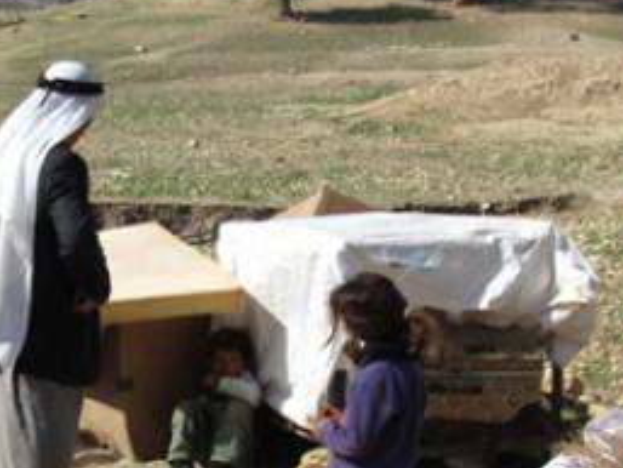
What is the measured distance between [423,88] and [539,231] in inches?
875

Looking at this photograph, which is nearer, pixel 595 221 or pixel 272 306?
pixel 272 306

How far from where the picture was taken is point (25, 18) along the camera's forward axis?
6204 centimetres

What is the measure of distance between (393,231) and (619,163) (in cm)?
1426

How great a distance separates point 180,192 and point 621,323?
24.2 ft

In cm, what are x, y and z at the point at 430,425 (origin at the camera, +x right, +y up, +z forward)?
(51, -83, 720)

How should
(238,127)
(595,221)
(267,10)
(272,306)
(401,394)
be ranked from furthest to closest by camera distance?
(267,10), (238,127), (595,221), (272,306), (401,394)

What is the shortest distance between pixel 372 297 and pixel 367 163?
1560 cm

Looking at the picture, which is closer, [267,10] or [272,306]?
[272,306]

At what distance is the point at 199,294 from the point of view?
7219 millimetres

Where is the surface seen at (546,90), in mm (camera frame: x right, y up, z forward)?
(4035, 2460, 28690)

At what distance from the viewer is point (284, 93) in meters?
33.1

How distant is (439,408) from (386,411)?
1.96 m

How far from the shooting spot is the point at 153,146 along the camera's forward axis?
73.9 feet

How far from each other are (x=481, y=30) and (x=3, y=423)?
4663 cm

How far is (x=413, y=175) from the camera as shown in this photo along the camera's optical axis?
63.2ft

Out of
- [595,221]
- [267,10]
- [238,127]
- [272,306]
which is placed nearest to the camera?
[272,306]

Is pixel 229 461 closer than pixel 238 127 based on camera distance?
Yes

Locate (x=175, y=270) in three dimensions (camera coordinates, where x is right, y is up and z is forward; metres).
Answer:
(-0.63, -0.17, 7.63)

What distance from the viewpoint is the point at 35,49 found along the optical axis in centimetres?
4843

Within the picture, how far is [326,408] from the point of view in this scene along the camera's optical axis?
6.38m

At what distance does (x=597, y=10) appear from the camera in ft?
186

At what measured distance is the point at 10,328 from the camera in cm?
549
